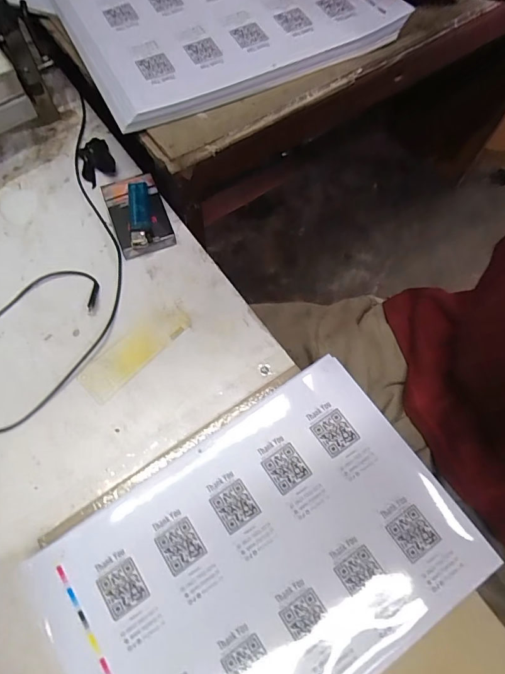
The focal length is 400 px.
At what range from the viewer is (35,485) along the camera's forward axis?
0.348 m

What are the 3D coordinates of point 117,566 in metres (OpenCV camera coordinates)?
(-0.110, 0.187, 0.318)

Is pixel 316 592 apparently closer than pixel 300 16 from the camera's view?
Yes

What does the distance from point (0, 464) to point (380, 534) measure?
339 mm

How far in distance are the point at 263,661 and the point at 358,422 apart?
20.0 centimetres

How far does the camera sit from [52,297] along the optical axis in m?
0.419

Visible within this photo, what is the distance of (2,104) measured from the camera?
1.359ft

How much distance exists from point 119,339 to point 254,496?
199mm

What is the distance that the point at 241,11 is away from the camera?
455 mm

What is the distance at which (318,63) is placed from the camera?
44.2 cm

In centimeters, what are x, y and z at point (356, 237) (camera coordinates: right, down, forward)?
(32.5, -31.6, 132.9)

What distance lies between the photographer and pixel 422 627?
12.61 inches

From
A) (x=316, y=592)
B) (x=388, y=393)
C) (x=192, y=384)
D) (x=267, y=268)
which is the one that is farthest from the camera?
(x=267, y=268)

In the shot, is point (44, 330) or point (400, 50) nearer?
point (44, 330)

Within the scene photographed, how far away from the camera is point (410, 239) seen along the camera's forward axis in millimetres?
1314

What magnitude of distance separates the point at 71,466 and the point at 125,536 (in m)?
0.082

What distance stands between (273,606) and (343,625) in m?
0.054

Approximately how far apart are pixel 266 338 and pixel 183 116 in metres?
0.241

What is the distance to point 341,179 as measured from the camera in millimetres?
1448

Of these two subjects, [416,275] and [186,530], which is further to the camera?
[416,275]

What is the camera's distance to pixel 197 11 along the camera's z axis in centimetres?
45.2

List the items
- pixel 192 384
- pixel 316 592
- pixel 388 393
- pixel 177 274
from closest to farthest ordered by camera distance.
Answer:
pixel 316 592
pixel 192 384
pixel 177 274
pixel 388 393

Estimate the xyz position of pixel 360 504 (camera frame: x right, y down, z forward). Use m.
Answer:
(0.089, 0.141, 0.349)
